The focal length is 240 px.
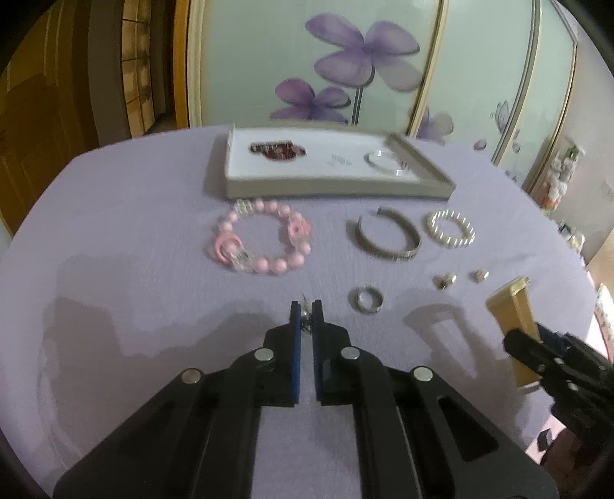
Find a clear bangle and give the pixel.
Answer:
(384,161)

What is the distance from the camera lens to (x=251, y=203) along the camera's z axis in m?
0.222

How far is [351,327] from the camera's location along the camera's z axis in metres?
0.150

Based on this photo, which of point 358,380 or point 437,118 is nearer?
point 358,380

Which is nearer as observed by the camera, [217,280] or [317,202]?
[217,280]

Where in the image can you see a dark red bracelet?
[278, 151]

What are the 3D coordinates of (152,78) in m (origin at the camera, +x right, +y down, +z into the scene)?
(-2.080, -2.340, 2.016)

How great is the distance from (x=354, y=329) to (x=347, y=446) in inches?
3.07

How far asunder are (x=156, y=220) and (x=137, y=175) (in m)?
0.121

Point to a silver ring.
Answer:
(370, 299)

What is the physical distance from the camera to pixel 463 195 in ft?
1.046

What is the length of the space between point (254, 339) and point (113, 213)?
0.698 feet

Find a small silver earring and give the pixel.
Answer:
(305,317)

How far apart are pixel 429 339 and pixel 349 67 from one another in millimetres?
804

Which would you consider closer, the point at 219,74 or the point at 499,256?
the point at 499,256

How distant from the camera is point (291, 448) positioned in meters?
0.093

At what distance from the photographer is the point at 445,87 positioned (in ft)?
2.263

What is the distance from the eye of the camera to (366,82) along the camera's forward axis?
0.643 metres

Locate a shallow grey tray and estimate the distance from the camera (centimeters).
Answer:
(338,188), 24.0 centimeters

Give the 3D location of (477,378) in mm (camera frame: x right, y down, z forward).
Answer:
(131, 98, 125)

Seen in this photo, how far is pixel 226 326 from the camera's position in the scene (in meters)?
0.139

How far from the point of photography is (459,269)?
0.201m

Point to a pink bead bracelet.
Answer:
(261, 240)
